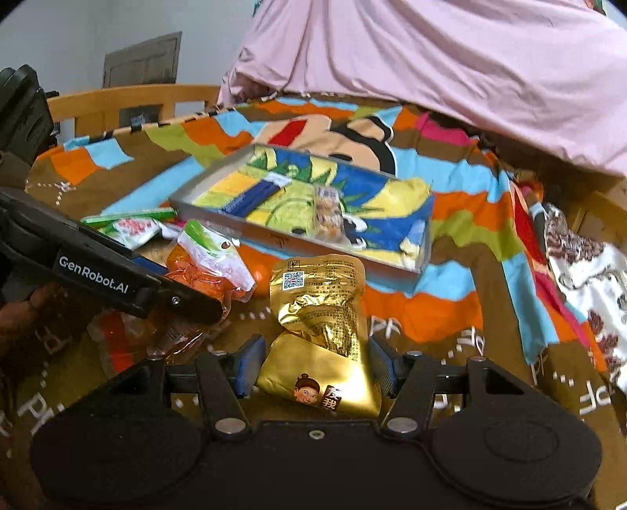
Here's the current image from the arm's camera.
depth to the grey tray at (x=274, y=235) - 0.330 m
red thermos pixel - Red thermos not found
